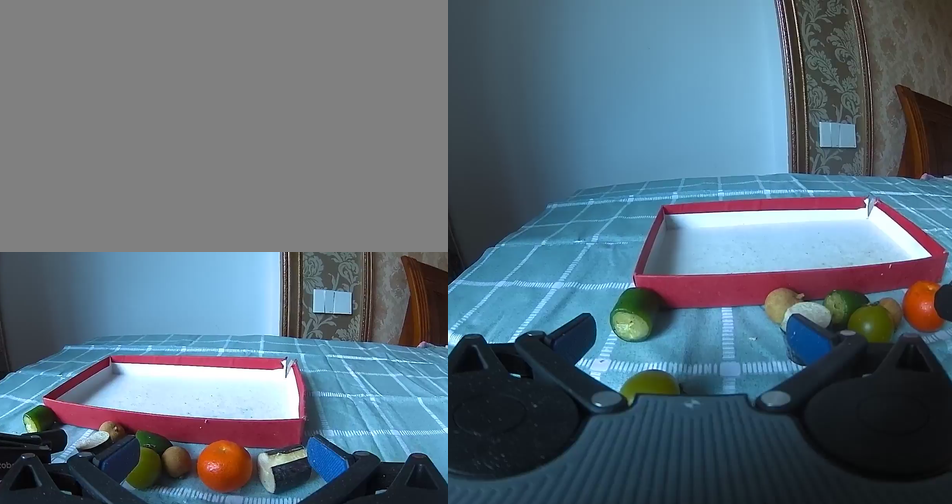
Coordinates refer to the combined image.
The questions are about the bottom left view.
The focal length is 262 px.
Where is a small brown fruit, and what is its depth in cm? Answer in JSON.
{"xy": [177, 461], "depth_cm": 20.2}
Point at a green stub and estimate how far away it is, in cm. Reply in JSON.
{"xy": [38, 418], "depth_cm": 25.0}
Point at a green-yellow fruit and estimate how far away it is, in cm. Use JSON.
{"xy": [145, 467], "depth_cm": 18.7}
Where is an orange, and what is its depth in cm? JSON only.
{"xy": [224, 466], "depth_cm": 18.5}
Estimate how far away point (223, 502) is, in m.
0.182
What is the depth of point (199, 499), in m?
0.185
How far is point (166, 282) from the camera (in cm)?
89.3
